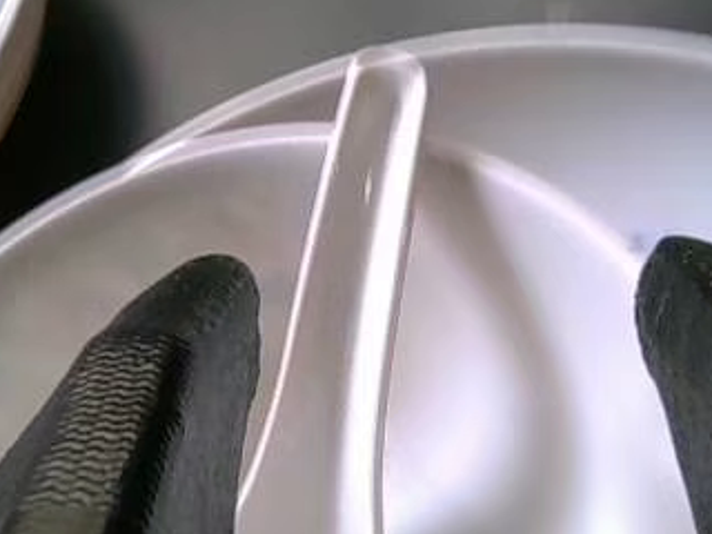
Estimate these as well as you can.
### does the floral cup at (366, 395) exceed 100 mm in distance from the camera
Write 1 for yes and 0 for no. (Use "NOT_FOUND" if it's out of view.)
NOT_FOUND

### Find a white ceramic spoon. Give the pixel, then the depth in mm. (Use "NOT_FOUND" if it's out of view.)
(328, 430), 132 mm

